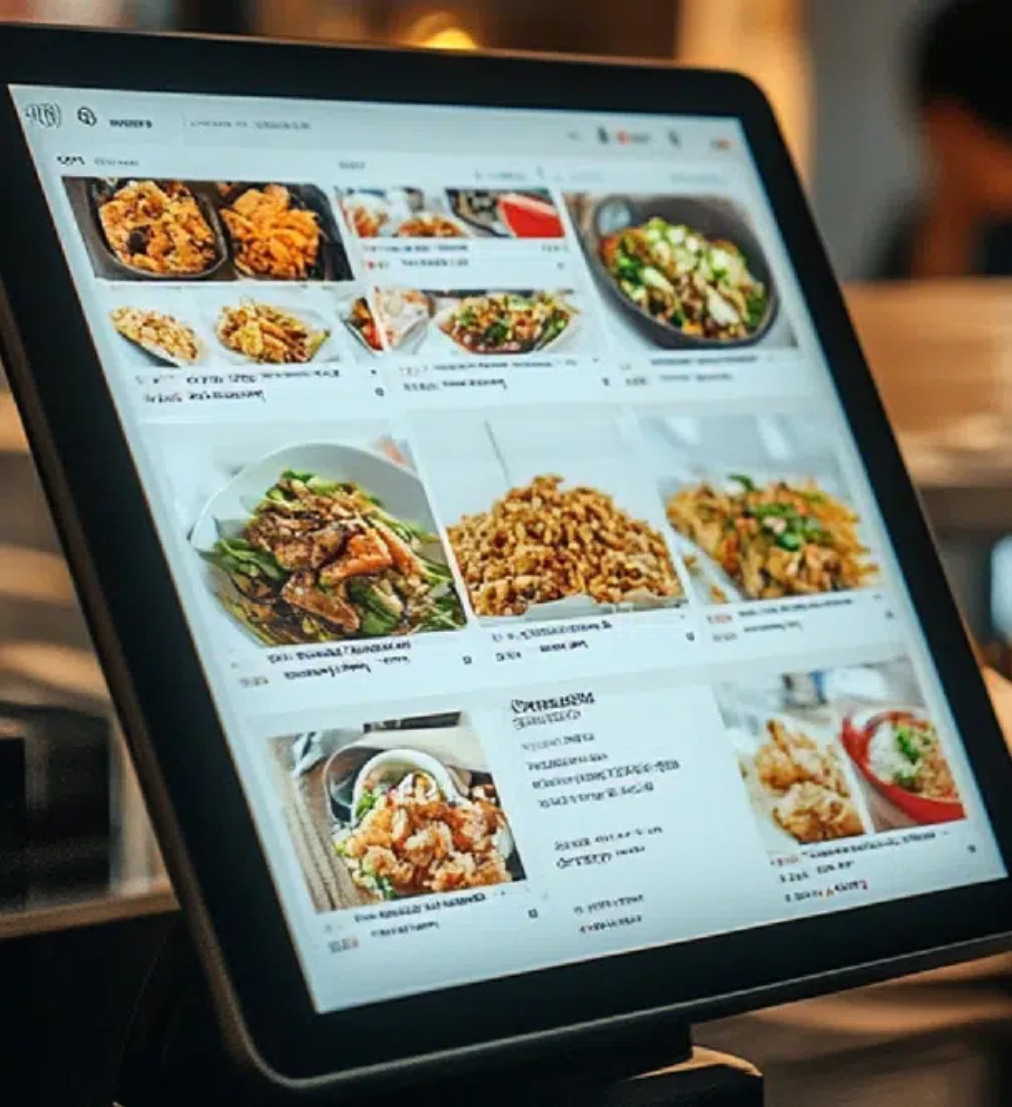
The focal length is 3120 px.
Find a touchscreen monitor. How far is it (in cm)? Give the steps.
Position in the image: (509, 526)
Endpoints: (176, 93), (800, 916)
Size in pixels = sqrt((800 - 176)**2 + (916 - 93)**2) = 1033 px
Real size ~ 32.0 cm
Depth = focal length * real size / size in pixels = 3120 * 32.0 / 1033 = 96.7 cm
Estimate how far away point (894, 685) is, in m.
1.030
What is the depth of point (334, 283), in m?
0.971
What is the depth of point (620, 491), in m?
0.999
